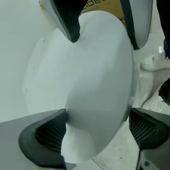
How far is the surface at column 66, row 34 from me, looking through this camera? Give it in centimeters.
11.7 cm
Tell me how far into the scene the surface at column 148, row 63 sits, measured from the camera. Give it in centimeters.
44.3 cm
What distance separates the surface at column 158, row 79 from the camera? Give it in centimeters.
42.5 cm
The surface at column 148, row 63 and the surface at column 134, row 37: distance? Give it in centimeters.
56.4 cm
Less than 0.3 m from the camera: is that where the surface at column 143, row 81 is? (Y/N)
N
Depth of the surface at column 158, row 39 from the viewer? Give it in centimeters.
39.7 cm
